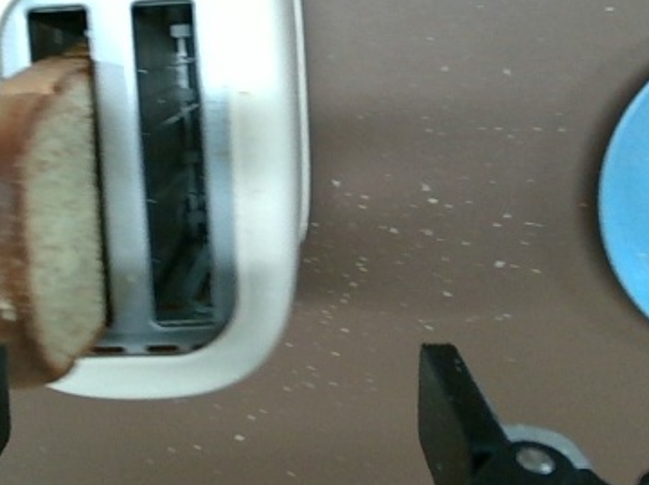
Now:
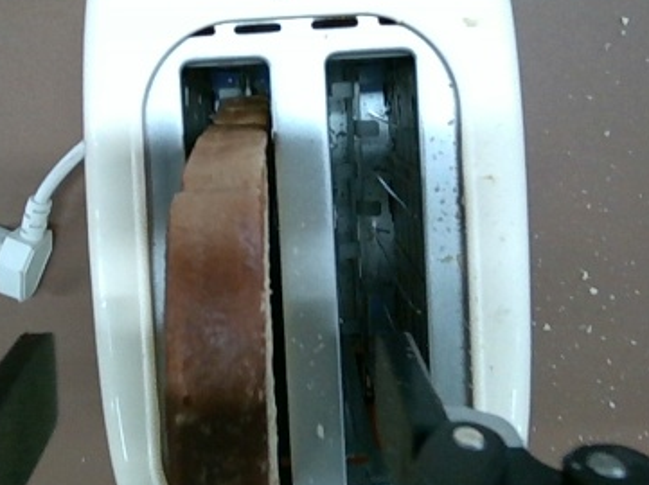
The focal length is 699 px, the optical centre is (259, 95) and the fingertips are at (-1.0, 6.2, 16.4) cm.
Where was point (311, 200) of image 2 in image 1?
[122, 111]
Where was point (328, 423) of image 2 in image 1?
[138, 274]
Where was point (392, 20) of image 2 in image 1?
out of view
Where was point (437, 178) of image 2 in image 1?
[211, 94]
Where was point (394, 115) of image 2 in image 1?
[195, 50]
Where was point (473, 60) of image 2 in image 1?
[232, 5]
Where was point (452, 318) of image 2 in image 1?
[224, 197]
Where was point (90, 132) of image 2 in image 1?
out of view
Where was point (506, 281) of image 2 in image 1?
[260, 169]
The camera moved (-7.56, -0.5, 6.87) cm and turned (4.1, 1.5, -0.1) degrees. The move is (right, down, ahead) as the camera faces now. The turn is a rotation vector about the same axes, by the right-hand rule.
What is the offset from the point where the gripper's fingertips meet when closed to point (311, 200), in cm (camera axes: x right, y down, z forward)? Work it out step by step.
In image 1: (122, 111)
Lens distortion: small
Corrected for the turn = (122, 111) rotated by (-4.1, -1.5, 0.1) degrees = (102, 161)
Parallax in x = 102 − 311 = -209 px
Pixels from centre = 102 − 259 = -157 px
Depth = (focal length × move right − pixels from centre × move ahead) / parallax = (699 × (-7.56) − (-157) × 6.87) / (-209) = (-5284.44 − (-1078.59)) / (-209) = -4205.85 / (-209) = 20.1 cm
Right of the camera = (x − centre x) × depth / focal length = (311 − 259) × 20.1 / 699 = 1.5 cm
Down from the camera = (y − centre y) × depth / focal length = (200 − 95) × 20.1 / 699 = 3.0 cm
From the fingertips = (right, down, depth) − fingertips = (1.5, 3.0, 20.1) − (-1.0, 6.2, 16.4) = (2.5, -3.2, 3.7) cm
Would the fingertips close on that exact spot? no
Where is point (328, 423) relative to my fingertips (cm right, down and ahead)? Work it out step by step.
In image 1: (138, 274)
Lens distortion: small
Corrected for the turn = (138, 274) rotated by (-4.1, -1.5, 0.1) degrees = (116, 329)
Parallax in x = 116 − 328 = -212 px
Pixels from centre = 116 − 259 = -143 px
Depth = (focal length × move right − pixels from centre × move ahead) / parallax = (699 × (-7.56) − (-143) × 6.87) / (-212) = (-5284.44 − (-982.41)) / (-212) = -4302.03 / (-212) = 20.3 cm
Right of the camera = (x − centre x) × depth / focal length = (328 − 259) × 20.3 / 699 = 2.0 cm
Down from the camera = (y − centre y) × depth / focal length = (423 − 95) × 20.3 / 699 = 9.5 cm
From the fingertips = (right, down, depth) − fingertips = (2.0, 9.5, 20.3) − (-1.0, 6.2, 16.4) = (3.0, 3.3, 3.9) cm
Would the fingertips close on that exact spot? no
